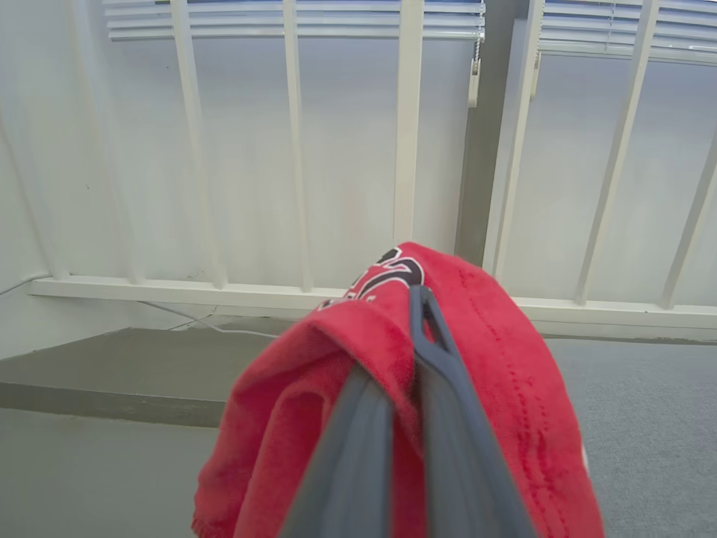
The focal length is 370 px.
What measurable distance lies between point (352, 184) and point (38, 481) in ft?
2.880

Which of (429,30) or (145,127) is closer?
(429,30)

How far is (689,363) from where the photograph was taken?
0.393 meters

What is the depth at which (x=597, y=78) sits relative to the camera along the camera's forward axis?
0.775 m

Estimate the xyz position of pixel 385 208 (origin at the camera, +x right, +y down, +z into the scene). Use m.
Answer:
(0.073, -0.161, 0.966)

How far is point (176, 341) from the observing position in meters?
0.976

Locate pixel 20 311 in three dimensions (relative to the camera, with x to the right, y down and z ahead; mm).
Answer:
(-787, 100, 895)

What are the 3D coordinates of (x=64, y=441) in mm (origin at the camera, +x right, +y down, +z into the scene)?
(-598, 351, 775)

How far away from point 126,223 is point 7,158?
27.4cm

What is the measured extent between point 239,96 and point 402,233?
0.552 metres

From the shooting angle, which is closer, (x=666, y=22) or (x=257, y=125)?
(x=666, y=22)

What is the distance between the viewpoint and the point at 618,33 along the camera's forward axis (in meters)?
0.605

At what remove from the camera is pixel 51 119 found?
809 mm

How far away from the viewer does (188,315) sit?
1.050m

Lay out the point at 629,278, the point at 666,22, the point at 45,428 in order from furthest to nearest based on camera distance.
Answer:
the point at 629,278 → the point at 45,428 → the point at 666,22

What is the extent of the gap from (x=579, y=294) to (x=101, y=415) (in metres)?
1.062

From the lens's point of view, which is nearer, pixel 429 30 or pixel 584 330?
pixel 429 30

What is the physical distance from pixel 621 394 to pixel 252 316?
37.83 inches

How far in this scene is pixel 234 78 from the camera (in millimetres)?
901

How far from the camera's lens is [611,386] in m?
0.373

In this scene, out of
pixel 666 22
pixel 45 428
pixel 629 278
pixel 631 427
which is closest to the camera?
pixel 631 427

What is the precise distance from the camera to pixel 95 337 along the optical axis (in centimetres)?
100.4

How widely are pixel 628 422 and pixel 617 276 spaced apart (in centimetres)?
79.8
